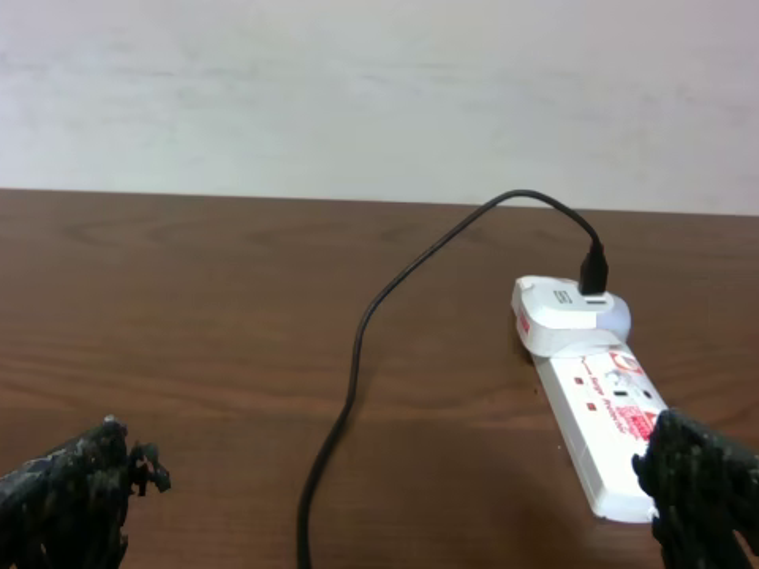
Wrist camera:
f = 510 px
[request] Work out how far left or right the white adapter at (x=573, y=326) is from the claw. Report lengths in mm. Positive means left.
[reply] -127
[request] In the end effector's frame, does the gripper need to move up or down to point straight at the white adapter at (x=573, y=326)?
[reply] down
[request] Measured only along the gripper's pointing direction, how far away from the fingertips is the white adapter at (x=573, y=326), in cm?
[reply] 22.1
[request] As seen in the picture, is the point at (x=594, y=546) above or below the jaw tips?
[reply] below
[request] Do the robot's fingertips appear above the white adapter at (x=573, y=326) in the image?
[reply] no
